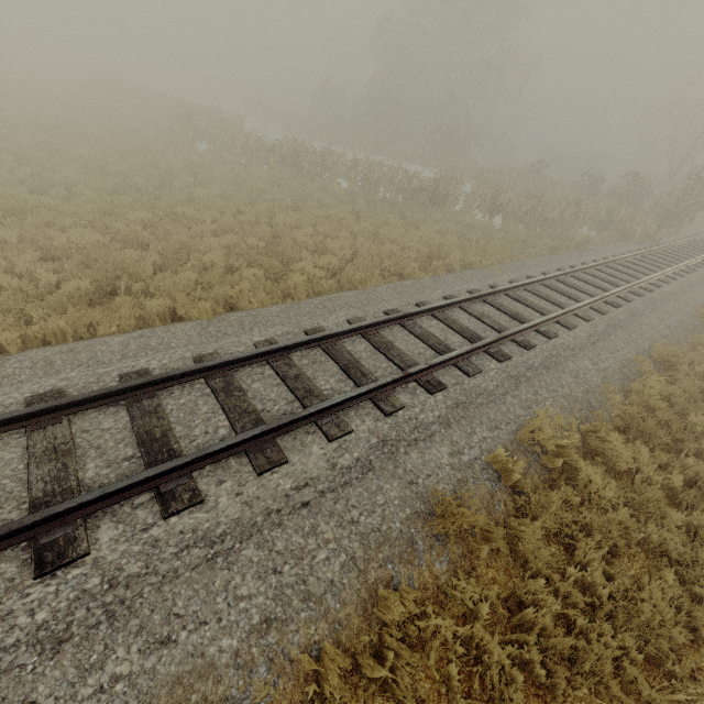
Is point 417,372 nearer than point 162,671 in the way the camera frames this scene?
No

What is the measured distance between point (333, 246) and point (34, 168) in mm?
11737

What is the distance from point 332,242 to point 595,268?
10.1 meters

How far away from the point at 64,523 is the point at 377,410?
3.86 metres

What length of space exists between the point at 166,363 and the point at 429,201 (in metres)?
17.0

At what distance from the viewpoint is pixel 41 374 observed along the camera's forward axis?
515 centimetres

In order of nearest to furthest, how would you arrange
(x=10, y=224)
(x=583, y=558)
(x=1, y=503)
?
(x=1, y=503) < (x=583, y=558) < (x=10, y=224)

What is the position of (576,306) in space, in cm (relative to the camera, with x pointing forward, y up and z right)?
(956, 124, 611)

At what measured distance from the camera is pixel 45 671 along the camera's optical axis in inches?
109

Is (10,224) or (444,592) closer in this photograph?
(444,592)

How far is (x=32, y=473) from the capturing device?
3.78m

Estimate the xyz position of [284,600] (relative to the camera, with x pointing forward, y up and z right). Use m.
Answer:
(3.41, -2.41, -0.66)

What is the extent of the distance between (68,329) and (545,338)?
31.7 ft

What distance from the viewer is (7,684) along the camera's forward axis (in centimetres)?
268

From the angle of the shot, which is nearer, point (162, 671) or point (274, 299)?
point (162, 671)

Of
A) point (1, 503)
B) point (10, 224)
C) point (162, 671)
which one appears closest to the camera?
point (162, 671)

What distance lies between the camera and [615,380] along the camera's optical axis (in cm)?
773

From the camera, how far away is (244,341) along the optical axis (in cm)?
632

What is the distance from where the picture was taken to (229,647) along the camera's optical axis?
3.08 metres

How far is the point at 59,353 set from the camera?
555 cm

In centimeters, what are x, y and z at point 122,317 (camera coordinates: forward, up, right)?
(647, 64, -422)

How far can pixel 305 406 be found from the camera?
17.1 ft
